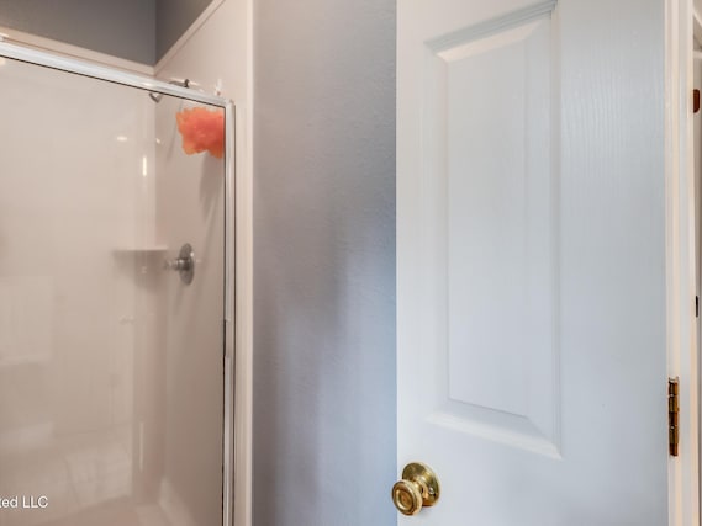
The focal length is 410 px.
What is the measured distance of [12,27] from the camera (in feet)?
5.50

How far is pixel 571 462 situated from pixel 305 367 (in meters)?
0.64

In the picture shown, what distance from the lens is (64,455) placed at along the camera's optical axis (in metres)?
1.40

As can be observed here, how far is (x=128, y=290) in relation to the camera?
56.9 inches

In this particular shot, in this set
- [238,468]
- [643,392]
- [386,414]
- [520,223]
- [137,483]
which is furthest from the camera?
[137,483]

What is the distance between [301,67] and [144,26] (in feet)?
4.93

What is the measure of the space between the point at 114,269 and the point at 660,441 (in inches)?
61.0

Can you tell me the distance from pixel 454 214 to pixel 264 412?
0.85m

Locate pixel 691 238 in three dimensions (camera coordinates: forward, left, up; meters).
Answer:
(0.45, -0.36, 0.03)

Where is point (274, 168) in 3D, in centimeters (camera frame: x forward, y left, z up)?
(113, 22, 27)

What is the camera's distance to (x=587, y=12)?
49cm

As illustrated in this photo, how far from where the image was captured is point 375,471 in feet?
2.77

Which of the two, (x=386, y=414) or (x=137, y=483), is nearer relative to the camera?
(x=386, y=414)

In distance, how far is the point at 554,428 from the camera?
20.1 inches

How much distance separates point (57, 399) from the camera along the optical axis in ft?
4.67

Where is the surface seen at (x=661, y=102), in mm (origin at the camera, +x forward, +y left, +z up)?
(433, -320, 165)

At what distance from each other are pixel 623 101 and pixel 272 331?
932 millimetres

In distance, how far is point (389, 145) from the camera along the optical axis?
32.2 inches

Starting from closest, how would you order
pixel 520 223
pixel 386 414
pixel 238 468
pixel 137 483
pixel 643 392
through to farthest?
pixel 643 392 < pixel 520 223 < pixel 386 414 < pixel 238 468 < pixel 137 483

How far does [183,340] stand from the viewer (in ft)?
4.85

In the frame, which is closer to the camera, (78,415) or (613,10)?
(613,10)

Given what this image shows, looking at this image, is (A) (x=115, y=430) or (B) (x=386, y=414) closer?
(B) (x=386, y=414)

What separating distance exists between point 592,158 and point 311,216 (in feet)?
2.13
